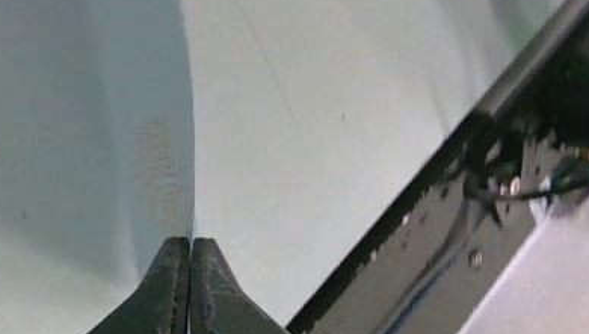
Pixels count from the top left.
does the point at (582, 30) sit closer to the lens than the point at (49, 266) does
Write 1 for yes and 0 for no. 0
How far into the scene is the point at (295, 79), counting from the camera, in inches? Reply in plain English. Approximately 13.2 inches.
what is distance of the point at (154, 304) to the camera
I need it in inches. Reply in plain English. I'd say 3.9 inches.
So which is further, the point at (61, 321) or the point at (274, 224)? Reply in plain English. I think the point at (274, 224).
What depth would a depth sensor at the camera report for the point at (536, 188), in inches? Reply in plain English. Around 19.6 inches.
